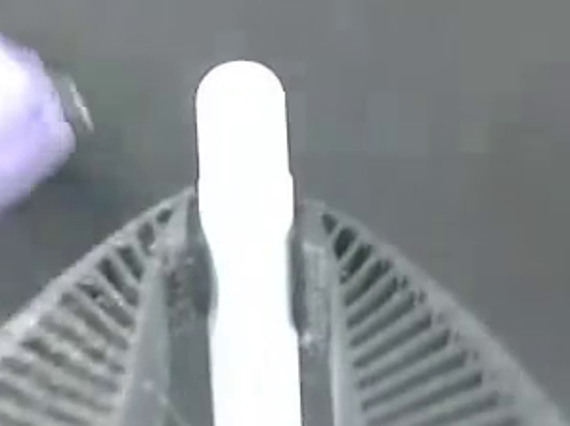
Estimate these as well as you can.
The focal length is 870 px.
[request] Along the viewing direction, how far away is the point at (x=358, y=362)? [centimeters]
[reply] approximately 10.5 centimeters
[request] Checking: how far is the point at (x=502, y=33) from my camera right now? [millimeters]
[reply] approximately 293 millimeters
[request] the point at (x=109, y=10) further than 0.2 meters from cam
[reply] yep
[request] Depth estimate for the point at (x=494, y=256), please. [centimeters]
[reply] approximately 28.0 centimeters
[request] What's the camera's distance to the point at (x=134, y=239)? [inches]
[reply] approximately 4.8 inches
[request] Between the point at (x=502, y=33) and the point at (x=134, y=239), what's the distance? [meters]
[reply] approximately 0.206 meters
